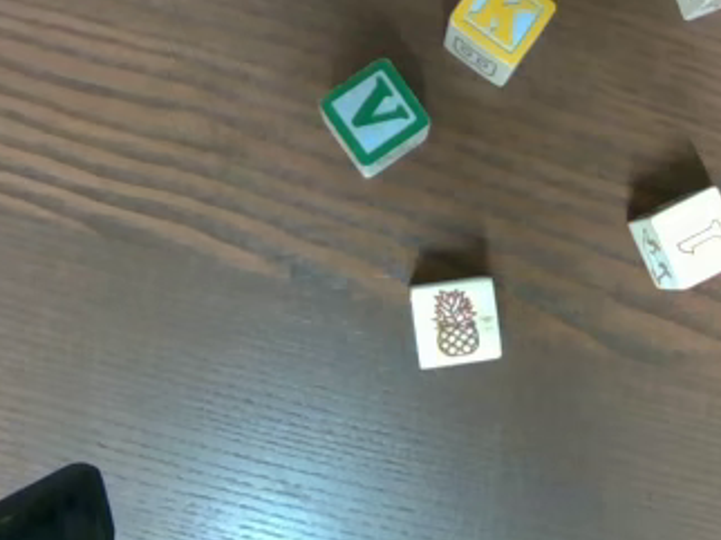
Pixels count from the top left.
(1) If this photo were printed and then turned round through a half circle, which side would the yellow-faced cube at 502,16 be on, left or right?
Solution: left
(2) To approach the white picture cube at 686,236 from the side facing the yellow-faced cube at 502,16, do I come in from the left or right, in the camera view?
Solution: left
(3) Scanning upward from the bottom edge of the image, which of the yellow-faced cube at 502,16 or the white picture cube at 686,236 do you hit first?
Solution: the white picture cube
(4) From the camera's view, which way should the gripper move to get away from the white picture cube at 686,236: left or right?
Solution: left
